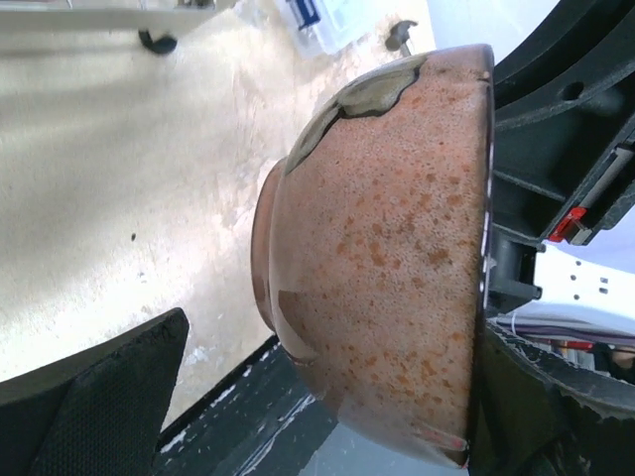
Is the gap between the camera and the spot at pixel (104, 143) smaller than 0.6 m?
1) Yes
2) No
1)
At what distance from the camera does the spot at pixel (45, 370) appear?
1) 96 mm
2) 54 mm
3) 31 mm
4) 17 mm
1)
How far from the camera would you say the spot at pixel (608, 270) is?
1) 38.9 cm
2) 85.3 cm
1)
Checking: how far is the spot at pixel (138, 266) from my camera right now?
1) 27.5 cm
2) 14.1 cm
1)
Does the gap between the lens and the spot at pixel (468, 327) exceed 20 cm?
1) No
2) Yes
1)
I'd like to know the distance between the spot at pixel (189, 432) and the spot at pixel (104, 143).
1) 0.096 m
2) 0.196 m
2)
